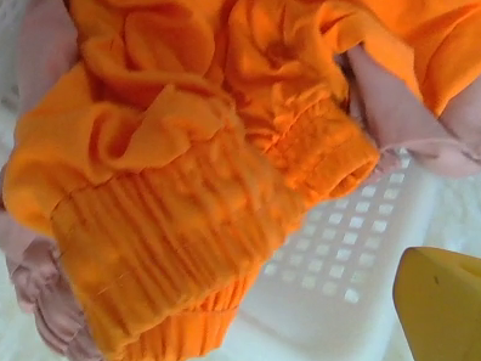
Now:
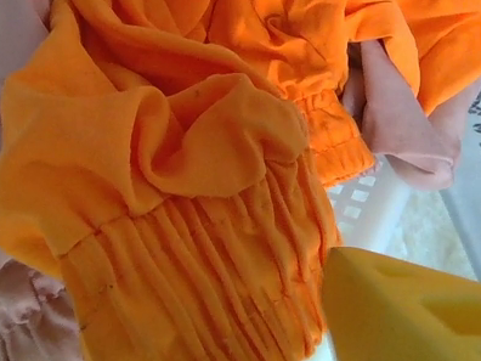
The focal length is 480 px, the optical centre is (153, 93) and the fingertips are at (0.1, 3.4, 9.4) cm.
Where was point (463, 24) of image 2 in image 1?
[467, 18]
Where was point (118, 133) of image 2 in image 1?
[81, 134]
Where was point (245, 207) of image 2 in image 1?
[178, 175]
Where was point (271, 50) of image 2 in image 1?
[273, 74]
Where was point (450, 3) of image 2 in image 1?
[438, 2]
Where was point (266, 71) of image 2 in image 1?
[270, 92]
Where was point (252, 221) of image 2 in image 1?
[183, 184]
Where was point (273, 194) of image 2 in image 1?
[200, 164]
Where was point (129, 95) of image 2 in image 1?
[89, 110]
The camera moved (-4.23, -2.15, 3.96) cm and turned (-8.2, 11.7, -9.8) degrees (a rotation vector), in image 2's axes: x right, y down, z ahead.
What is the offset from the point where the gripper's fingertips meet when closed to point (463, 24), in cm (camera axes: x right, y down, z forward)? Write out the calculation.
In image 1: (467, 18)
Lens distortion: small
Corrected for the turn = (467, 18) rotated by (8.2, -11.7, 9.8) degrees = (360, 0)
Shift in x = 360 − 463 = -103 px
Pixels from centre = 360 − 153 = 207 px
Depth = (focal length × move right − pixels from centre × move ahead) / shift = (480 × (-4.23) − 207 × 3.96) / (-103) = (-2030.4 − 819.72) / (-103) = -2850.12 / (-103) = 27.7 cm
Right of the camera ≈ 18.1 cm
Down from the camera ≈ -4.0 cm
From the fingertips = (right, down, depth) − fingertips = (18.1, -4.0, 27.7) − (0.1, 3.4, 9.4) = (18.0, -7.4, 18.3) cm
Is that point where the fingertips would close? no
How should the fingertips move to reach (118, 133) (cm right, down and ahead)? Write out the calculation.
In image 1: (81, 134)
Lens distortion: small
Corrected for the turn = (81, 134) rotated by (8.2, -11.7, 9.8) degrees = (-24, 43)
Shift in x = -24 − 118 = -142 px
Pixels from centre = -24 − 153 = -177 px
Depth = (focal length × move right − pixels from centre × move ahead) / shift = (480 × (-4.23) − (-177) × 3.96) / (-142) = (-2030.4 − (-700.92)) / (-142) = -1329.48 / (-142) = 9.4 cm
Right of the camera = (x − centre x) × depth / focal length = (118 − 153) × 9.4 / 480 = -0.7 cm
Down from the camera = (y − centre y) × depth / focal length = (133 − 93) × 9.4 / 480 = 0.8 cm
From the fingertips = (right, down, depth) − fingertips = (-0.7, 0.8, 9.4) − (0.1, 3.4, 9.4) = (-0.8, -2.6, 0.0) cm
Is that point where the fingertips would close? no
